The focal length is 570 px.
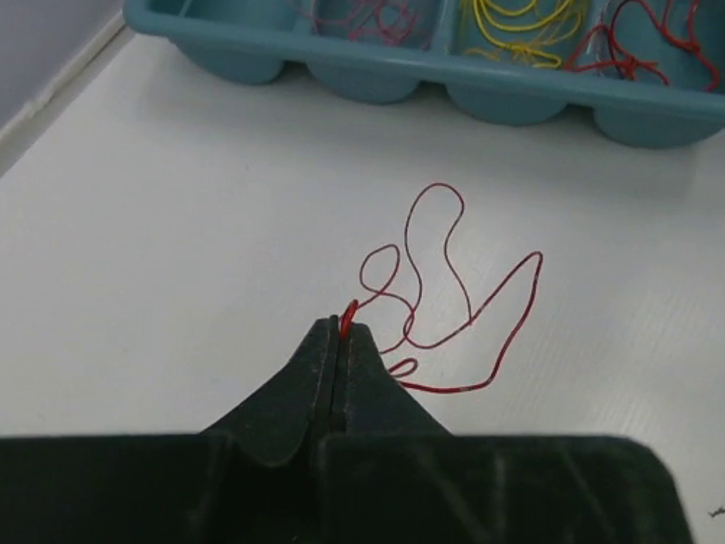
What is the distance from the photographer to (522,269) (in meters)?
0.442

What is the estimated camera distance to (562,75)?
1.313 ft

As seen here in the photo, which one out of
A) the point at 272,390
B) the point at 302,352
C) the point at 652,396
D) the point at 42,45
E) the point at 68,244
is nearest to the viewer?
the point at 272,390

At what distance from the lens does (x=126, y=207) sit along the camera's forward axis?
486mm

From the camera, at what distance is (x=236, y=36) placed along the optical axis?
0.435 metres

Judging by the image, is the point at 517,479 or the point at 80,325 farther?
the point at 80,325

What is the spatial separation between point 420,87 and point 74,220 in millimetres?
329

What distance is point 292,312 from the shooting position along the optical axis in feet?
1.440

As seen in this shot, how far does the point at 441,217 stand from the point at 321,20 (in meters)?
0.205

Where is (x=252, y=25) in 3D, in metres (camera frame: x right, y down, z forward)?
(-0.106, -0.236, 0.538)

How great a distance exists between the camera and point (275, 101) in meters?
0.523

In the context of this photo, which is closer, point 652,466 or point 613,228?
point 652,466

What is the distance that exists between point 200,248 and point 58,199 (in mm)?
143

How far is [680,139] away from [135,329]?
1.500 feet

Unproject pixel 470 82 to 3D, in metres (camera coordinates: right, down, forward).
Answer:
(0.079, -0.140, 0.415)

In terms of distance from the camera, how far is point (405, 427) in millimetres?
79

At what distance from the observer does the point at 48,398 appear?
42.2 centimetres

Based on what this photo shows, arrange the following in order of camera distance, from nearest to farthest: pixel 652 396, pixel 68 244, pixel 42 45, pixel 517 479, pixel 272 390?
1. pixel 517 479
2. pixel 272 390
3. pixel 652 396
4. pixel 68 244
5. pixel 42 45

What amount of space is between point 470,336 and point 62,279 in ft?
1.088

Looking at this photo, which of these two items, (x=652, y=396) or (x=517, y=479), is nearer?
(x=517, y=479)

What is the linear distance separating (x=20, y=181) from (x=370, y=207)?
0.316 metres

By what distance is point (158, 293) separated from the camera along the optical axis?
1.482 feet

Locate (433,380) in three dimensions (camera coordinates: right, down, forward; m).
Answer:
(0.052, 0.079, 0.411)
